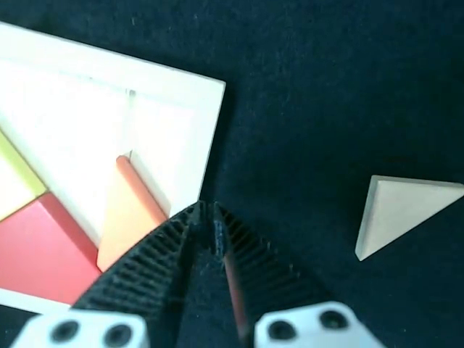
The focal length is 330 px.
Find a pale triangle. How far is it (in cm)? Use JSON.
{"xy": [402, 210], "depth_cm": 12.8}
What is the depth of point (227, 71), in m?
0.122
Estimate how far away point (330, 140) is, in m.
0.129
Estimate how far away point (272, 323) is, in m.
0.076
